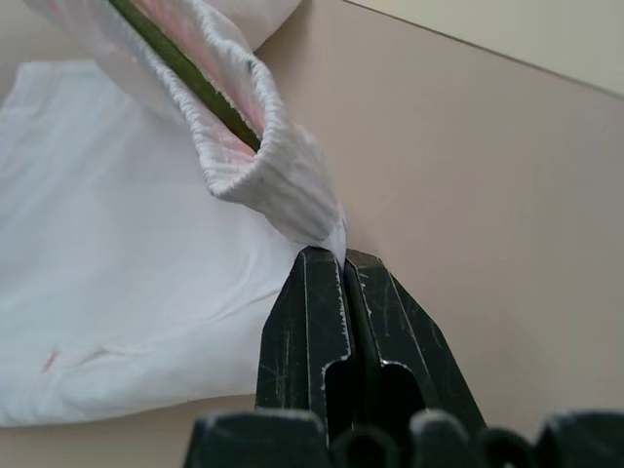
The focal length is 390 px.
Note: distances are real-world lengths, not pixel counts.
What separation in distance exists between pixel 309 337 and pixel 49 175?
11.48 inches

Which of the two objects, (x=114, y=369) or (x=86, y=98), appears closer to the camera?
(x=114, y=369)

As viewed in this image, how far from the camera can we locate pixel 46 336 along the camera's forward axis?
201 millimetres

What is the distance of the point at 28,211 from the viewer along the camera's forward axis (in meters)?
0.266

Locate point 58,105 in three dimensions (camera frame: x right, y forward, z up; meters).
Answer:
(-0.199, 0.306, 0.101)

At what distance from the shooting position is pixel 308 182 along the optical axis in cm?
7.9

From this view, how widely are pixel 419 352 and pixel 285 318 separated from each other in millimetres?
22

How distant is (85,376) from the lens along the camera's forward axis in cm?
16.4

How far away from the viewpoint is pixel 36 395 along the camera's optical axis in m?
0.174

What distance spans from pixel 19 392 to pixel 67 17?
0.169 metres

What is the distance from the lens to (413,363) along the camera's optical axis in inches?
2.27

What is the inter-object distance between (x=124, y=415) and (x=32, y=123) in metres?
0.250

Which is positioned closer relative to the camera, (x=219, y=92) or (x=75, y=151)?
(x=219, y=92)

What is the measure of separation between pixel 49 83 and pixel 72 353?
24.8 cm

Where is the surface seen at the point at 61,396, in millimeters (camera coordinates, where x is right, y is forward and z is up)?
(-107, 166, -72)

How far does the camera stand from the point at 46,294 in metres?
0.230

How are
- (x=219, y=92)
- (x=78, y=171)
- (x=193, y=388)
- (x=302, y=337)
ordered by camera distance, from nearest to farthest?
(x=302, y=337)
(x=219, y=92)
(x=193, y=388)
(x=78, y=171)

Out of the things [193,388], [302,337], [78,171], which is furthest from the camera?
[78,171]

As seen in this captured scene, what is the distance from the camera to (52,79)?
1.037ft

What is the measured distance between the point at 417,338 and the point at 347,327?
0.037 ft

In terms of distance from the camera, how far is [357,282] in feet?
0.232

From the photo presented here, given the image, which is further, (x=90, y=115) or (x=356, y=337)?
(x=90, y=115)

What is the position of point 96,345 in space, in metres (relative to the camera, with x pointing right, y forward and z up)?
(-0.102, 0.186, -0.055)
